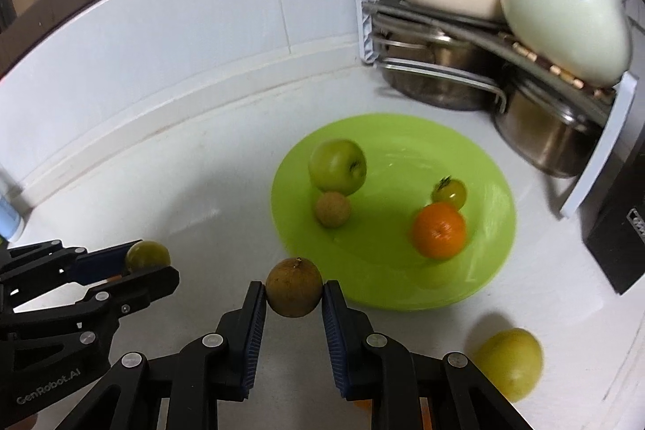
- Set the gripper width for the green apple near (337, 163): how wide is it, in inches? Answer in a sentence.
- The physical width of the green apple near (337, 163) comes out to 1.9 inches.
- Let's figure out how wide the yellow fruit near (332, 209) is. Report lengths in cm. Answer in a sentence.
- The breadth of the yellow fruit near (332, 209) is about 2.9 centimetres.
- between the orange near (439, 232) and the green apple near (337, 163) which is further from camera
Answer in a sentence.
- Between the orange near (439, 232) and the green apple near (337, 163), the more distant from the lens is the green apple.
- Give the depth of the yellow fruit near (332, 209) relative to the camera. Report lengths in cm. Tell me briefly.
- The yellow fruit near (332, 209) sits 20.7 centimetres from the camera.
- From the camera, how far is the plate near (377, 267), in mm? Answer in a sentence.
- In camera coordinates, the plate near (377, 267) has a depth of 188 millimetres.
